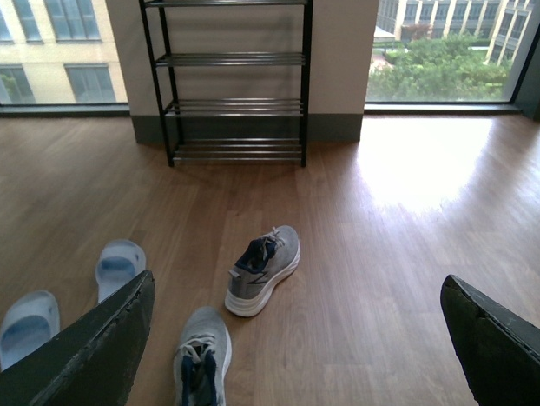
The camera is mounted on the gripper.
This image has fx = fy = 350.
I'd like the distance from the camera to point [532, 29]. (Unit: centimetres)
158.2cm
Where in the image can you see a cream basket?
no cream basket visible
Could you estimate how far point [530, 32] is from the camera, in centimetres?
158.9cm
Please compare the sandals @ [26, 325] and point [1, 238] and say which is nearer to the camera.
the sandals @ [26, 325]
